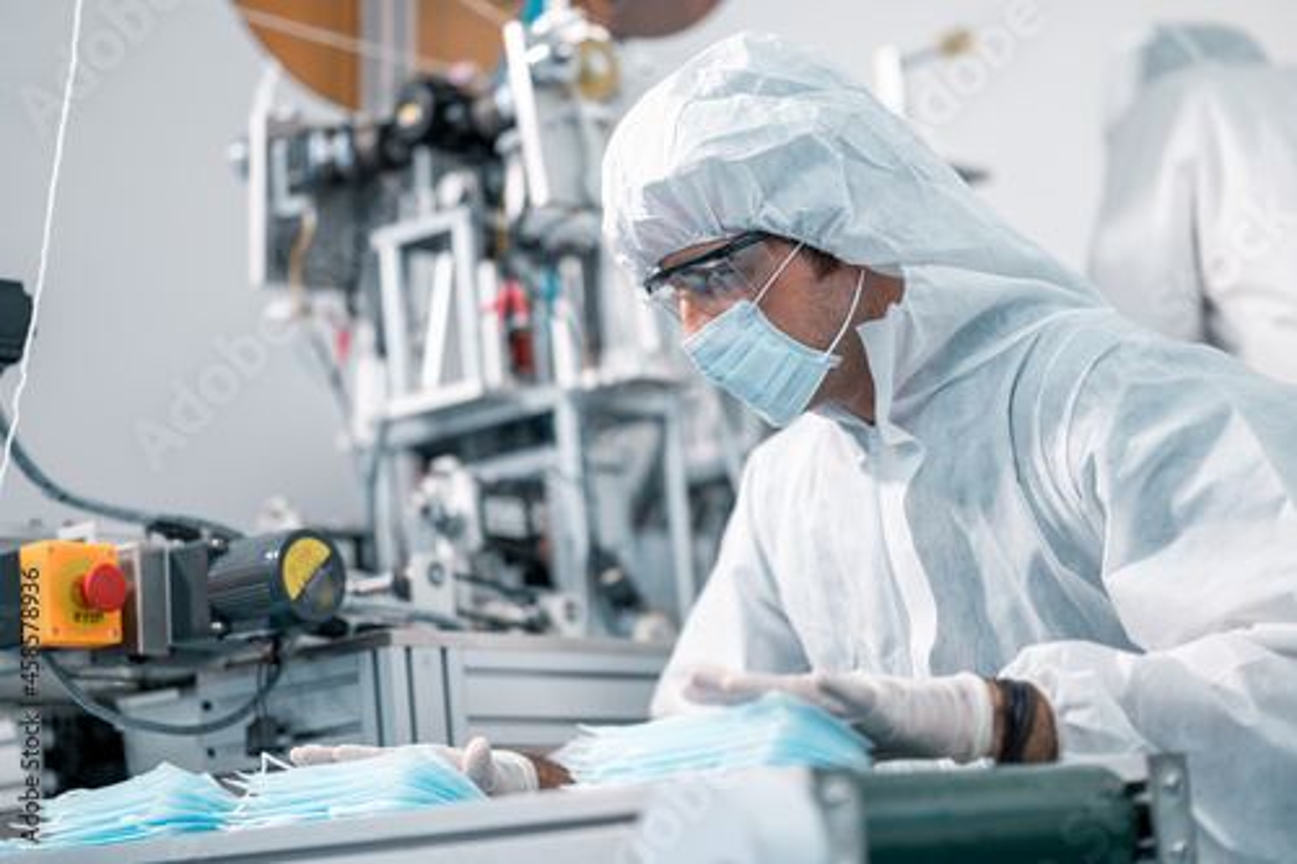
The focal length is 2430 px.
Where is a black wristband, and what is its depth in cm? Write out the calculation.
Location: (1015, 717)
Edge pixels: (1012, 761), (1018, 681)
Size in pixels = √((1018 − 1012)² + (761 − 681)²) = 80 px
Physical size ≈ 4.9 cm
Depth = focal length × physical size ÷ size in pixels = 2430 × 4.9 ÷ 80 = 148.8 cm
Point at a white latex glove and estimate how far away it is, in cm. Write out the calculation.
Location: (875, 707)
Edge pixels: (686, 678), (992, 725)
Size in pixels = √((992 − 686)² + (725 − 678)²) = 310 px
Physical size ≈ 17.8 cm
Depth = focal length × physical size ÷ size in pixels = 2430 × 17.8 ÷ 310 = 139.5 cm
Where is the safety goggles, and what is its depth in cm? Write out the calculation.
Location: (712, 276)
Edge pixels: (652, 299), (771, 255)
Size in pixels = √((771 − 652)² + (299 − 255)²) = 127 px
Physical size ≈ 9.9 cm
Depth = focal length × physical size ÷ size in pixels = 2430 × 9.9 ÷ 127 = 189.4 cm
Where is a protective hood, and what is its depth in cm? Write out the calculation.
Location: (828, 201)
Edge pixels: (636, 107), (1103, 304)
Size in pixels = √((1103 − 636)² + (304 − 107)²) = 507 px
Physical size ≈ 38.5 cm
Depth = focal length × physical size ÷ size in pixels = 2430 × 38.5 ÷ 507 = 184.5 cm
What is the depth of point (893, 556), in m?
1.90
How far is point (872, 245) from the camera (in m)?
1.83
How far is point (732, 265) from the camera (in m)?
1.87
